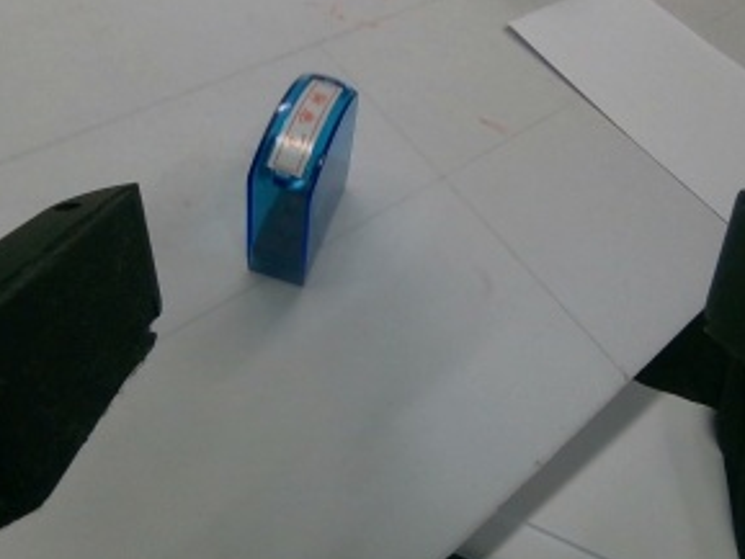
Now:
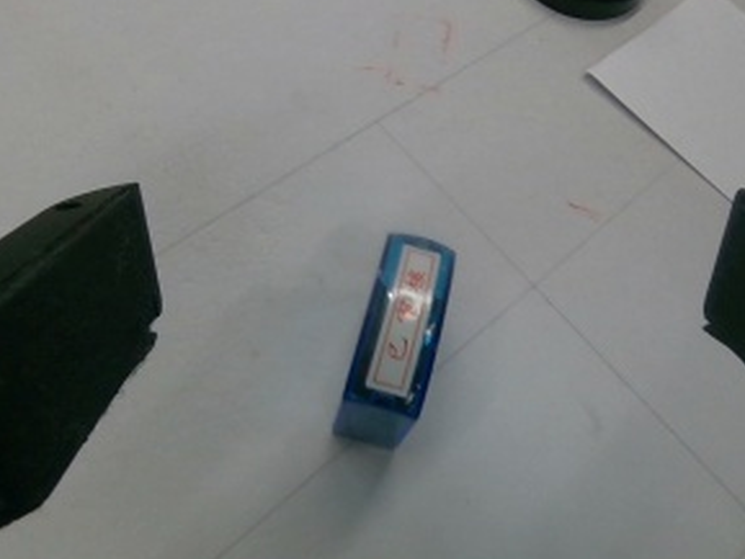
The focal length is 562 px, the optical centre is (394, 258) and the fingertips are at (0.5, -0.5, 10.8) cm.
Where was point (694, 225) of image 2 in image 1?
[590, 147]
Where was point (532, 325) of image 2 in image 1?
[437, 206]
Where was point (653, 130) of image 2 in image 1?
[561, 73]
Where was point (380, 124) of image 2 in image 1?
[320, 46]
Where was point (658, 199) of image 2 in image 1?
[560, 124]
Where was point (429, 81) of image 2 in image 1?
[367, 18]
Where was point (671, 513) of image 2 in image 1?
[548, 361]
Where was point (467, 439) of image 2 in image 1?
[370, 285]
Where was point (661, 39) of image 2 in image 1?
[574, 8]
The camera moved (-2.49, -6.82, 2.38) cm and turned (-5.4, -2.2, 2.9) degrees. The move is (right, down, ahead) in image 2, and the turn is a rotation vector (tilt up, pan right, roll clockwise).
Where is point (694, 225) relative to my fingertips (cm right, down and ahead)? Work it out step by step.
Same point in image 1: (590, 147)
Lens distortion: small
With the camera's turn undone = (590, 147) rotated by (5.4, 2.2, -2.9) degrees = (612, 78)
Shift in y = 78 - 225 = -147 px
Pixels from centre = 78 - 258 = -180 px
Depth = (focal length * move down - pixels from centre * move ahead) / shift = (562 * (-6.82) - (-180) * 2.38) / (-147) = (-3832.84 - (-428.4)) / (-147) = -3404.44 / (-147) = 23.2 cm
Right of the camera: about 12.6 cm
Down from the camera: about -1.4 cm
From the fingertips = (right, down, depth) - fingertips = (12.6, -1.4, 23.2) - (0.5, -0.5, 10.8) = (12.1, -0.9, 12.4) cm
Between the fingers? no
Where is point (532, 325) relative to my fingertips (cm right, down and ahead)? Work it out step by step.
Same point in image 1: (437, 206)
Lens distortion: small
With the camera's turn undone = (437, 206) rotated by (5.4, 2.2, -2.9) degrees = (455, 149)
Shift in y = 149 - 325 = -176 px
Pixels from centre = 149 - 258 = -109 px
Depth = (focal length * move down - pixels from centre * move ahead) / shift = (562 * (-6.82) - (-109) * 2.38) / (-176) = (-3832.84 - (-259.42)) / (-176) = -3573.42 / (-176) = 20.3 cm
Right of the camera = (x - centre x) * depth / focal length = (532 - 394) * 20.3 / 562 = 5.0 cm
Down from the camera = (y - centre y) * depth / focal length = (325 - 258) * 20.3 / 562 = 2.4 cm
From the fingertips = (right, down, depth) - fingertips = (5.0, 2.4, 20.3) - (0.5, -0.5, 10.8) = (4.5, 2.9, 9.5) cm
Between the fingers? no
